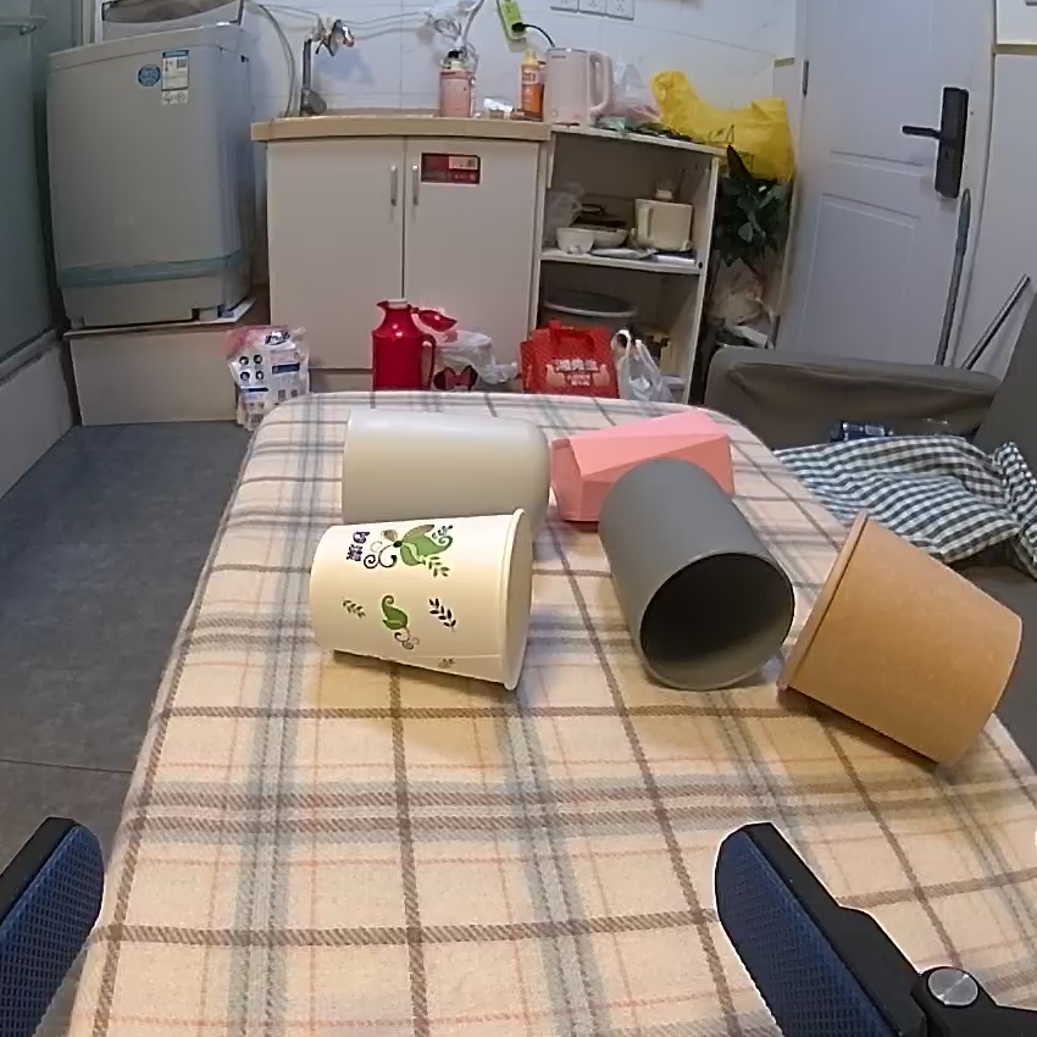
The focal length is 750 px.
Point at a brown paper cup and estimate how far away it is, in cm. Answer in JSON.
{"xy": [905, 645], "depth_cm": 24.4}
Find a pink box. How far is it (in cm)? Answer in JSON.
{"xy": [587, 464], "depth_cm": 39.7}
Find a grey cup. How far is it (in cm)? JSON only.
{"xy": [709, 608], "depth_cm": 33.7}
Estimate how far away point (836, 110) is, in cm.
146.6
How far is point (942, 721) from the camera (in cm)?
24.1
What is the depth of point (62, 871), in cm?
9.1
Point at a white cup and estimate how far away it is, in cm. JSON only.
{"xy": [437, 597], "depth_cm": 27.9}
